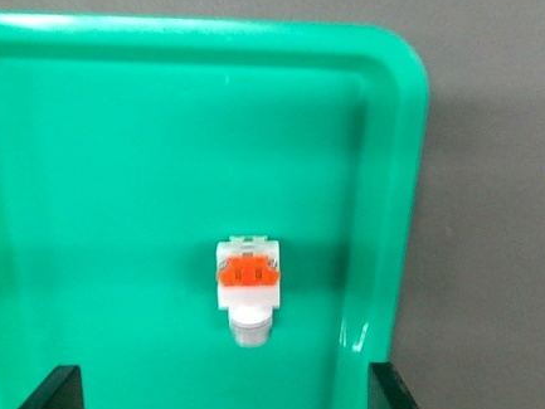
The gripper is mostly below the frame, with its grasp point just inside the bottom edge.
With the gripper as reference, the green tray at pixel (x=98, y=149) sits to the left.
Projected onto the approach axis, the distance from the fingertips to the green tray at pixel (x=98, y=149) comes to 126 millimeters.
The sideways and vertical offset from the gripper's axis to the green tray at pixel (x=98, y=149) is 82 millimeters to the left and 88 millimeters up.
